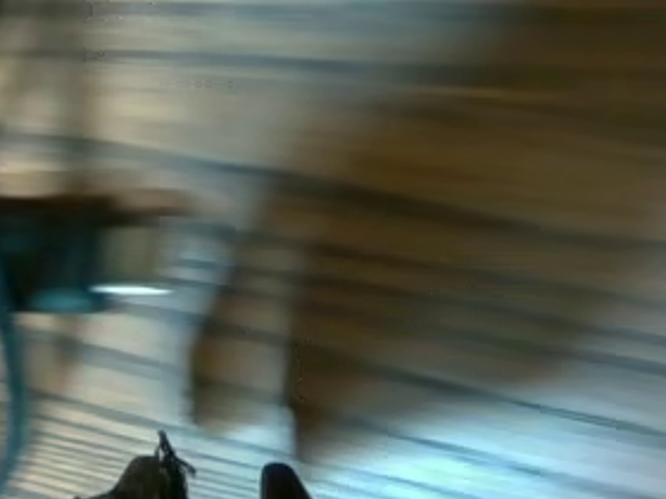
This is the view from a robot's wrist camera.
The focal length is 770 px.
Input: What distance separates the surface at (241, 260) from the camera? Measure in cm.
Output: 8.9 cm.
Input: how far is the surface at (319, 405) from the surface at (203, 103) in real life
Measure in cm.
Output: 4.1 cm.
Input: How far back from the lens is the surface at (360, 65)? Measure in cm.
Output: 7.5 cm.
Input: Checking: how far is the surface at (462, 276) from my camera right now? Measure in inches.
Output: 3.3 in.
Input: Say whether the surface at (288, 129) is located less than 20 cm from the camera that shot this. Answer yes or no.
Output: Yes.
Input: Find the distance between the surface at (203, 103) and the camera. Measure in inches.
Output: 3.1 in.
